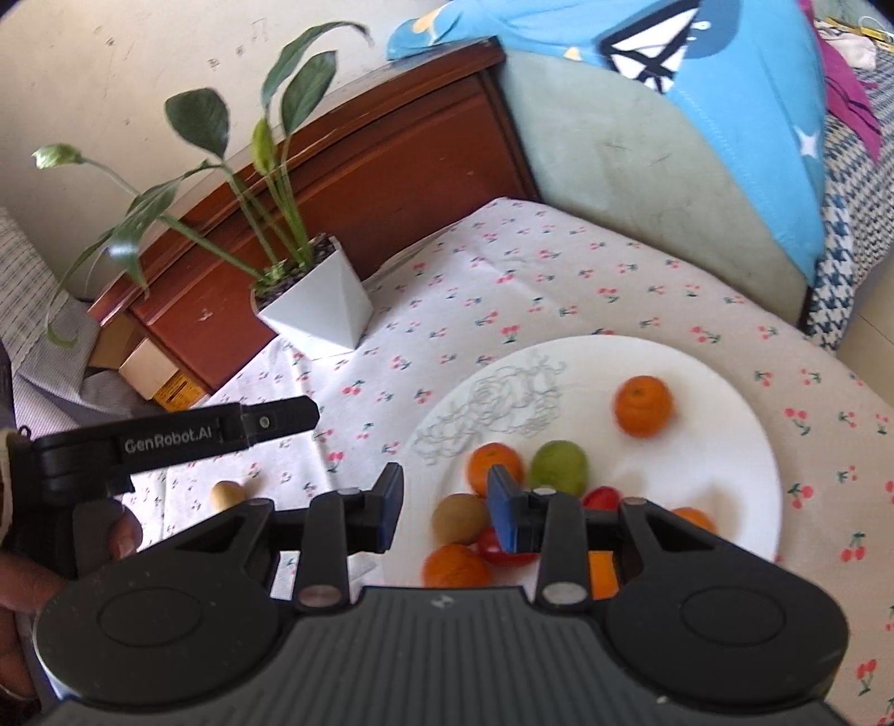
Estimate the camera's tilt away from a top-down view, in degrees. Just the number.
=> 49
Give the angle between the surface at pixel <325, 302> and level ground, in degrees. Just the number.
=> 89
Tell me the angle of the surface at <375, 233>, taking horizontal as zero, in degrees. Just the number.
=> 88
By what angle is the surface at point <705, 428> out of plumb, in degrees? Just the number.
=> 73
